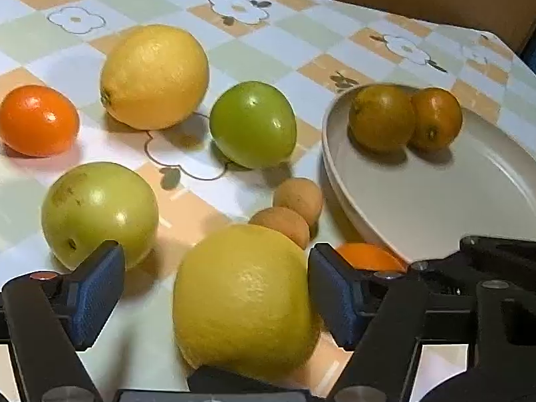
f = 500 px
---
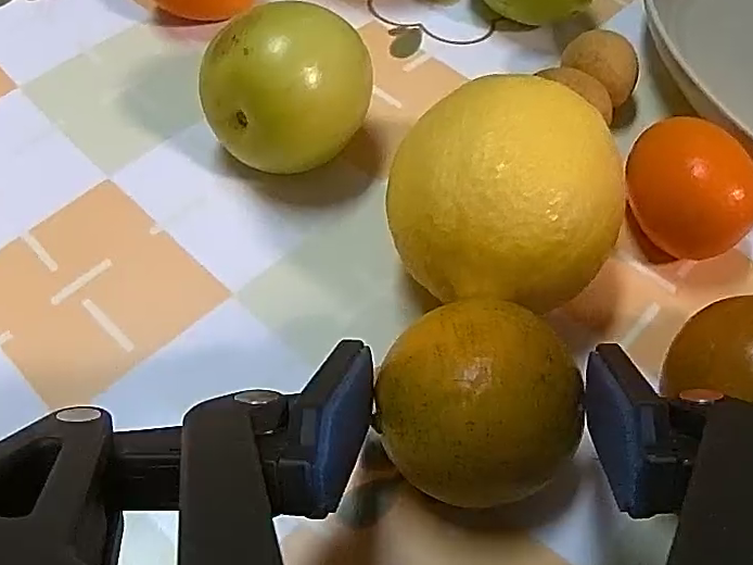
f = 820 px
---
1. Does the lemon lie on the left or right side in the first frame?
left
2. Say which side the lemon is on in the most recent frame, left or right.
right
